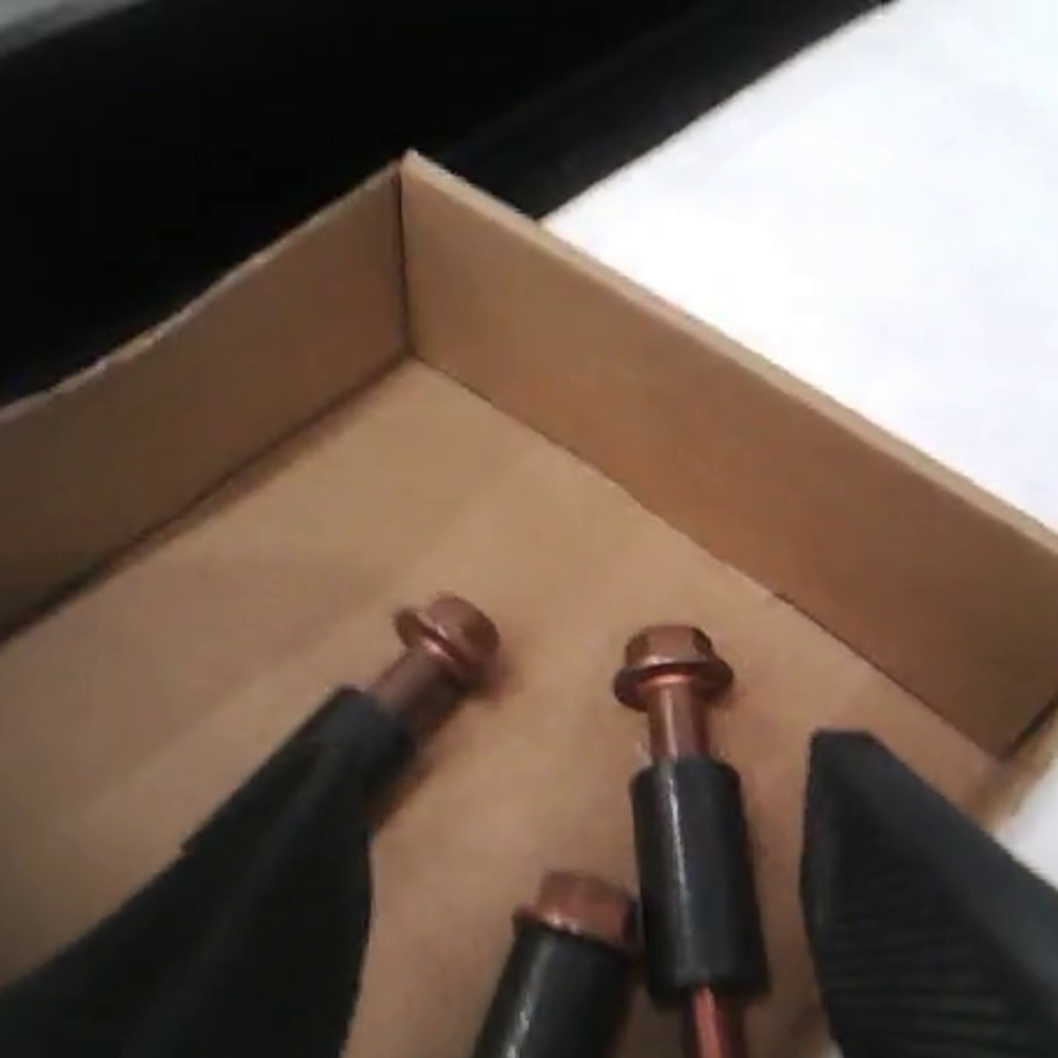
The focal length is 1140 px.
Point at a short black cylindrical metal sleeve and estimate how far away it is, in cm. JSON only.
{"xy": [697, 882], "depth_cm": 16.7}
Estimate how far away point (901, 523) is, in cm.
18.2
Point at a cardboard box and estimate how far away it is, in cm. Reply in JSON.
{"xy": [93, 602], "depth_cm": 20.5}
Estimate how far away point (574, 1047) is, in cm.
15.4
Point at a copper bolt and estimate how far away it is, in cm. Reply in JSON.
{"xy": [451, 639], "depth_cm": 19.3}
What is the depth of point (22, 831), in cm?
18.0
